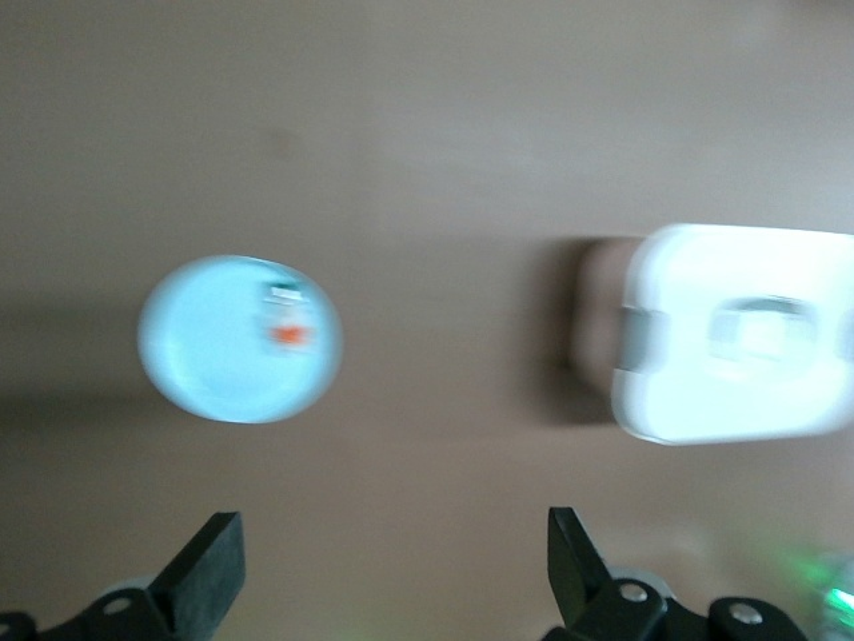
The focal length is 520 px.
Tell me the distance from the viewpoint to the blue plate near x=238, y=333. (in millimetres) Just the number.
573
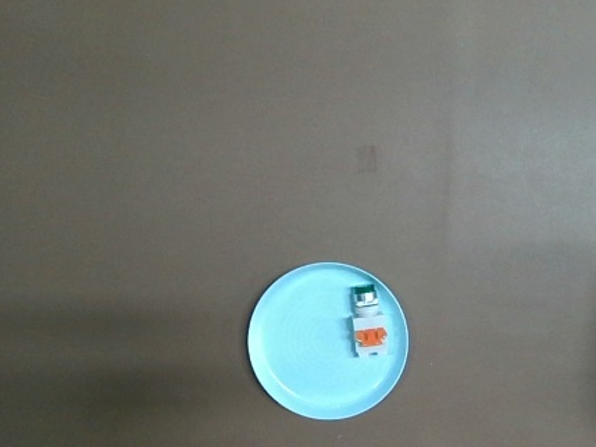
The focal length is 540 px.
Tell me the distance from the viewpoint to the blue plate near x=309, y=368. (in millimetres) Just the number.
640
